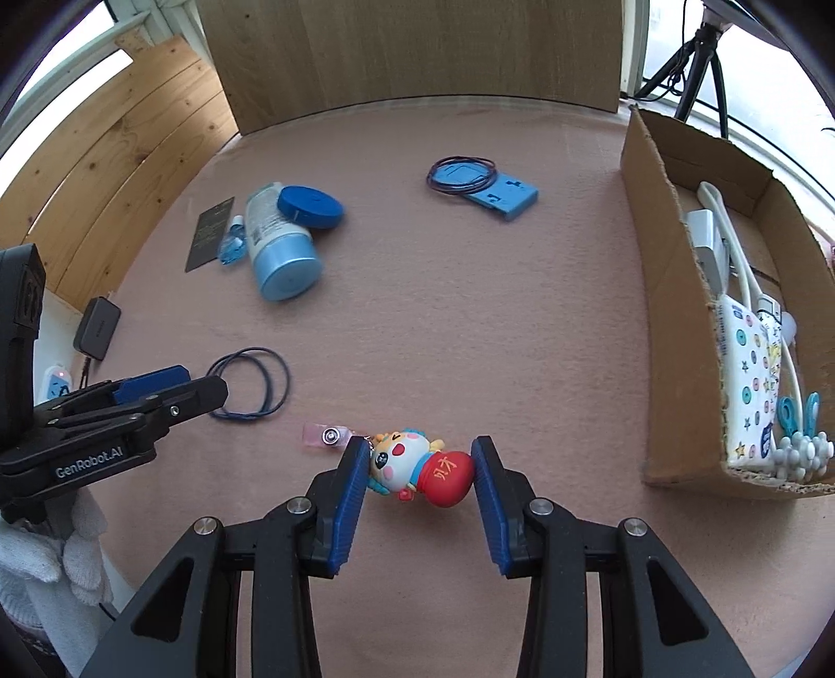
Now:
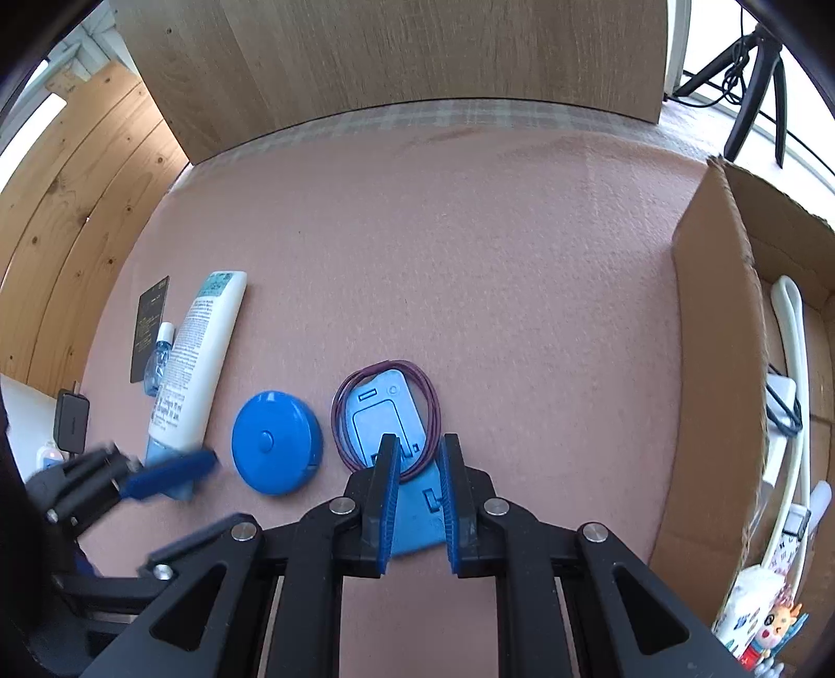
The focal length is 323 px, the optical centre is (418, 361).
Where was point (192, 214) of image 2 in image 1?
[253, 161]
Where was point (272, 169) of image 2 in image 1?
[331, 130]
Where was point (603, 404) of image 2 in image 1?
[585, 232]
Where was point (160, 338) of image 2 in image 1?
[235, 224]
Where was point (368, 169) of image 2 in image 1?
[414, 129]
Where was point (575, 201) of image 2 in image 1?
[555, 146]
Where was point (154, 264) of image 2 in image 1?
[213, 195]
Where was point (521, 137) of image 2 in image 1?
[518, 116]
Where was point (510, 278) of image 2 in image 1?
[517, 177]
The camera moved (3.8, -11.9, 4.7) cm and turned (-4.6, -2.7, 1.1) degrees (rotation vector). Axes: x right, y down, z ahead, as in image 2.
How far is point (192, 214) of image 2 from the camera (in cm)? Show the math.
Same point in image 1: (253, 161)
Lens distortion: too large to triangulate
Depth ≈ 25.0 cm
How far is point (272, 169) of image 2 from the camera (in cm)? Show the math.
Same point in image 1: (331, 130)
Lens distortion: too large to triangulate
Depth ≈ 23.1 cm
